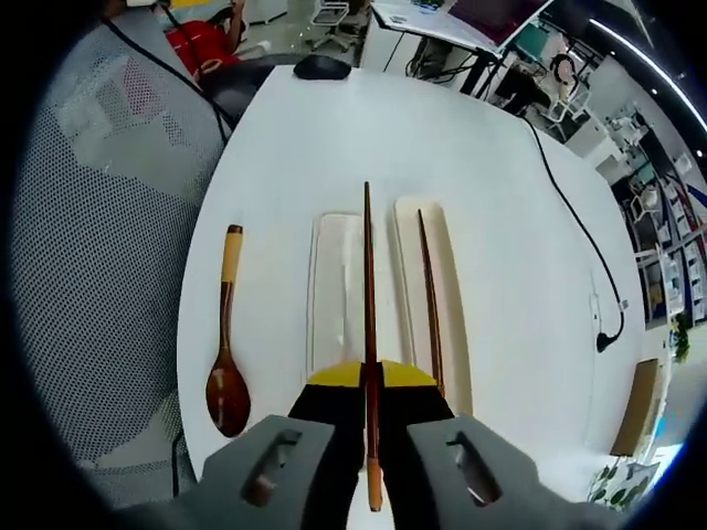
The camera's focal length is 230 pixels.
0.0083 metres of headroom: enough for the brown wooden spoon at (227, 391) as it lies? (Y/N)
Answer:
N.
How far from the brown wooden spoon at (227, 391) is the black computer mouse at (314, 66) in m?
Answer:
0.458 metres
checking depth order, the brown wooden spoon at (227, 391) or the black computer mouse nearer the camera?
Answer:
The brown wooden spoon.
